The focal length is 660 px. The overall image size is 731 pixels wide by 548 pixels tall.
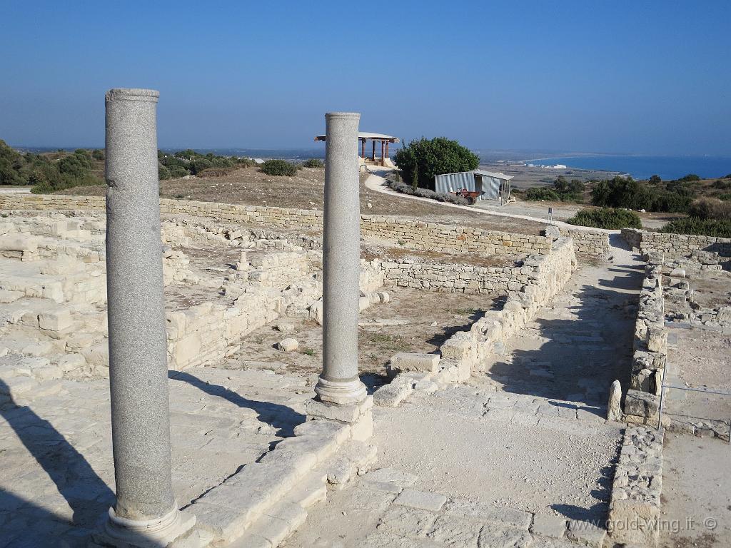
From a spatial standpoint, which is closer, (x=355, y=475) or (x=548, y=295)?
(x=355, y=475)

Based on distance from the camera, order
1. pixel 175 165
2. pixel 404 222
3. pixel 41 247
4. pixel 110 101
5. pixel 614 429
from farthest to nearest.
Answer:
pixel 175 165, pixel 404 222, pixel 41 247, pixel 614 429, pixel 110 101

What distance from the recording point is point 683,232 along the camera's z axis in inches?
1115

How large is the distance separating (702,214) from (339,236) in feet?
108

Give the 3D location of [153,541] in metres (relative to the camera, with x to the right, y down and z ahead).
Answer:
(-1.22, 1.55, 3.79)

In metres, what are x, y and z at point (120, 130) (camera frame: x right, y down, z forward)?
(-1.36, -0.79, 3.63)

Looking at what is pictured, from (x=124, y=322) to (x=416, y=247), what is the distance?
1914 centimetres

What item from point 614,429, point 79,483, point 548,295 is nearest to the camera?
point 79,483

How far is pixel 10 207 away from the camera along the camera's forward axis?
80.2ft

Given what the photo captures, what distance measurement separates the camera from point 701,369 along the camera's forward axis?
33.3 feet

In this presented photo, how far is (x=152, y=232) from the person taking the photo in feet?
12.4

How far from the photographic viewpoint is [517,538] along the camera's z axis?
187 inches

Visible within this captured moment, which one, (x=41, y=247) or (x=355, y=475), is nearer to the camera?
(x=355, y=475)

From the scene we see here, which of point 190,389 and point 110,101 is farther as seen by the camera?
point 190,389

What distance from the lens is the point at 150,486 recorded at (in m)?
3.86

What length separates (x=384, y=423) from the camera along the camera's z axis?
698 cm

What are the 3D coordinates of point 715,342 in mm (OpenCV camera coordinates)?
(6230, 1226, 11672)

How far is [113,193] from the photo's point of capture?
3.69 meters

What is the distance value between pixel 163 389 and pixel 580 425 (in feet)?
16.1

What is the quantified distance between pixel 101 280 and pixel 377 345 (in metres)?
4.87

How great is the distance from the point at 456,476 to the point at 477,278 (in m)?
11.2

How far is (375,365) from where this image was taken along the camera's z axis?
34.4 ft

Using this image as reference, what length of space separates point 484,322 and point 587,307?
5297mm
